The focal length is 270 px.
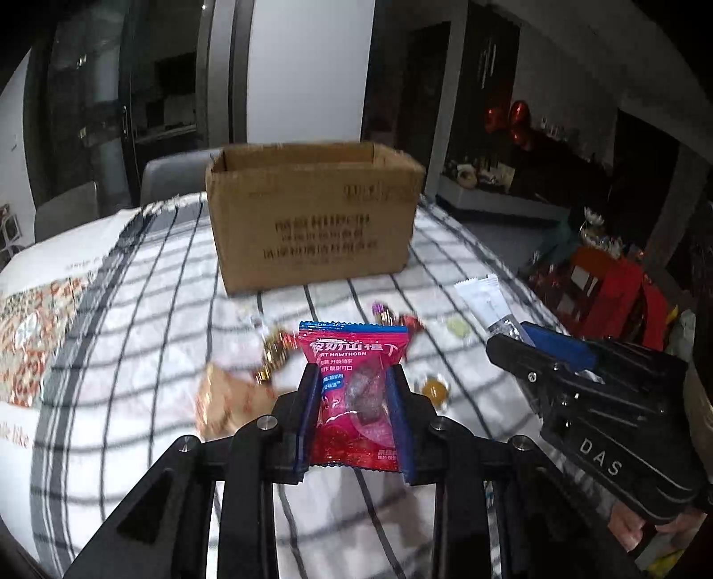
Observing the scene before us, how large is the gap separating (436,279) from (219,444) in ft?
1.154

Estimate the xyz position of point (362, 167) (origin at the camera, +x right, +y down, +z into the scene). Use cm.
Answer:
(0.9, -13.5, 25.0)

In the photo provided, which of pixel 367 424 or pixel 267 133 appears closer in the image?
pixel 367 424

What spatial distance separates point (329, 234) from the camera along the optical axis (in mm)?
296

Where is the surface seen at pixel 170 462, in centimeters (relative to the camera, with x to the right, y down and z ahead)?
(-5.1, 4.4, 5.4)

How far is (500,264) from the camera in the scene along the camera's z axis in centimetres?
42.4

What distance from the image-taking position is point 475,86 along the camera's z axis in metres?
1.711

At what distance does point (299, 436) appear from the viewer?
0.074 meters

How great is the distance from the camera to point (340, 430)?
0.106 metres

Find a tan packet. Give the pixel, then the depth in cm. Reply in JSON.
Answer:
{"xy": [223, 397], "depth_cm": 17.7}

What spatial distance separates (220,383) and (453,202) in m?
2.459

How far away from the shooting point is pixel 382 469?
9.7 centimetres

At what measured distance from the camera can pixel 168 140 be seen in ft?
7.418

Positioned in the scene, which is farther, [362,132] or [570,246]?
[362,132]

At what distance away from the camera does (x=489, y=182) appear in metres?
2.095

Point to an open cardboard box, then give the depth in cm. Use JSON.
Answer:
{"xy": [312, 214], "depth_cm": 27.1}

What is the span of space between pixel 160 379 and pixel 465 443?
270mm

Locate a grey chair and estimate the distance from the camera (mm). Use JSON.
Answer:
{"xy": [174, 178], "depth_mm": 577}

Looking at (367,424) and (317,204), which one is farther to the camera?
(317,204)

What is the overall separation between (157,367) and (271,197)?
209 millimetres

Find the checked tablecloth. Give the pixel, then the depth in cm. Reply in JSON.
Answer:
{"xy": [156, 312], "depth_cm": 27.8}

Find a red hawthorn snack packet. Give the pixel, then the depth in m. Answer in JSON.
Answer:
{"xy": [357, 392], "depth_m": 0.110}
